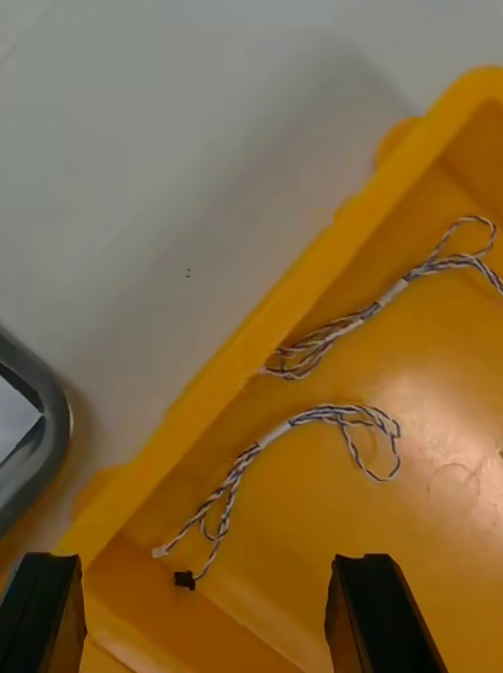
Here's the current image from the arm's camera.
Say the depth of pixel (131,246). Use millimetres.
284 mm.

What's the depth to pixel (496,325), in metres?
0.331 m.

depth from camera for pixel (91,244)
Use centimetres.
28.0 cm.

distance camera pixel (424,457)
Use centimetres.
33.0 cm.

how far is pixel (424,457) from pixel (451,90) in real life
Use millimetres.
196 mm.

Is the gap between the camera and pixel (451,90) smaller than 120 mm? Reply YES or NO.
NO.

